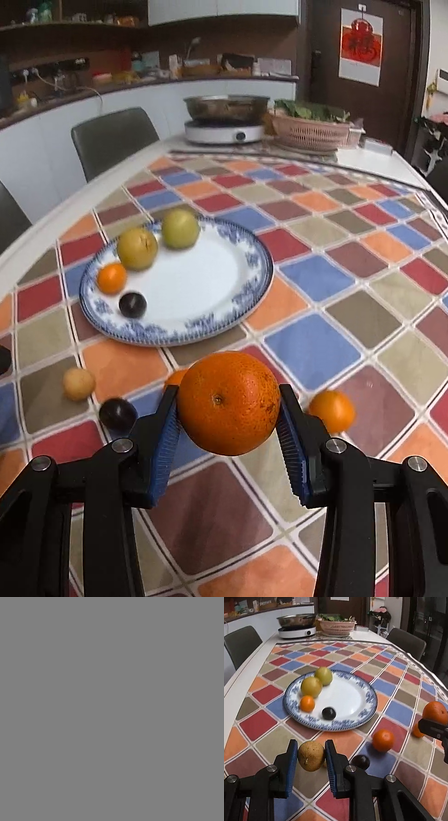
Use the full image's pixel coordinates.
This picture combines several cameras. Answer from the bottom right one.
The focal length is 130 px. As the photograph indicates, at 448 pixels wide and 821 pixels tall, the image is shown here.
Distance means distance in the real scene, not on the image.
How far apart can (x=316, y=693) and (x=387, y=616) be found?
2.191m

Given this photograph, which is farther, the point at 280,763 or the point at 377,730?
the point at 377,730

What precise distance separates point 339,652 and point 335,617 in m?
0.475

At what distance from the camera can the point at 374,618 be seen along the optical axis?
1798 millimetres

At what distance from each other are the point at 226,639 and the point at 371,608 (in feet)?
7.335

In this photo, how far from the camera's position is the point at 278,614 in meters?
1.405

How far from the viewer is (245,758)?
0.182m

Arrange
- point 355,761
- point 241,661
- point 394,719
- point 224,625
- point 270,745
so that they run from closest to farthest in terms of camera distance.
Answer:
point 355,761
point 270,745
point 394,719
point 241,661
point 224,625

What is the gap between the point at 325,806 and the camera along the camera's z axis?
0.150 metres

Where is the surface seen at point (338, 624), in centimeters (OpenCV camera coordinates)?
(3.6, -48.1, 65.3)

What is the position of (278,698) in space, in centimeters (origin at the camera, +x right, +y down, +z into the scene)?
(-13.9, -2.6, 30.3)

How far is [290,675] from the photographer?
1.260 ft

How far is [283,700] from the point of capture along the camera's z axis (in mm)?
297

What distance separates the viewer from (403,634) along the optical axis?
2.479 feet

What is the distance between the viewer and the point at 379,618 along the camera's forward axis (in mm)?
1671

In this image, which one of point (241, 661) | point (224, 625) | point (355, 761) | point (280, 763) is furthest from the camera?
point (224, 625)

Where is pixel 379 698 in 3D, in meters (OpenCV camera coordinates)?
(0.112, -0.027, 0.330)

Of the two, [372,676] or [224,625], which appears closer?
[372,676]

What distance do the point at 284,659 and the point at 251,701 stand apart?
0.254 metres

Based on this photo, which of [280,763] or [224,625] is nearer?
[280,763]

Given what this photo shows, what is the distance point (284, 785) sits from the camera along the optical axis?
60 mm

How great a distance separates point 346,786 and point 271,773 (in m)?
0.044
